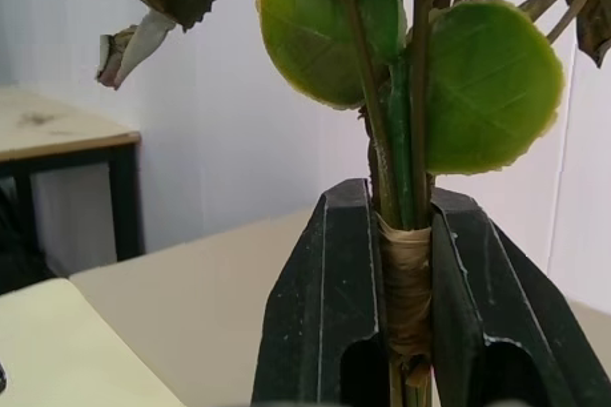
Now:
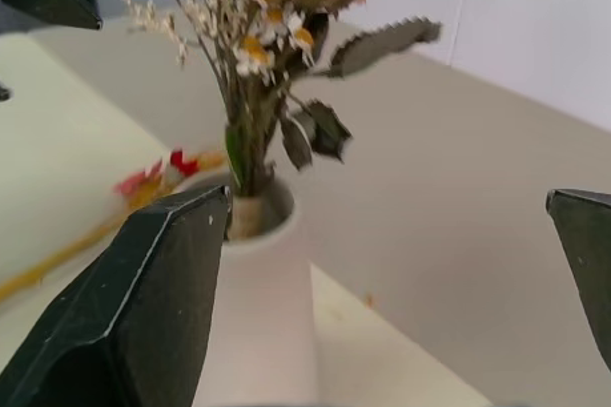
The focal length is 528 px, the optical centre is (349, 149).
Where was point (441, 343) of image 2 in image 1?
out of view
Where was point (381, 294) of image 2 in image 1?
out of view
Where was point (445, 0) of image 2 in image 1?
[537, 214]
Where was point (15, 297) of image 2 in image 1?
out of view
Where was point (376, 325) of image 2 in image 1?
out of view
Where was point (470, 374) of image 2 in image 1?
out of view
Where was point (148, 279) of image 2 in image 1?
on the gripper
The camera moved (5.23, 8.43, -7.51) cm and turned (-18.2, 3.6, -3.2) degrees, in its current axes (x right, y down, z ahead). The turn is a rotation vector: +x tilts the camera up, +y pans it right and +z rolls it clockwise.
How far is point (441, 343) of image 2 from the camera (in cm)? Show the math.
Same point in image 1: out of view, so can't triangulate
Depth ≈ 35.2 cm
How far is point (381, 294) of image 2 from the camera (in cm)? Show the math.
Same point in image 1: out of view, so can't triangulate
Depth ≈ 38.3 cm
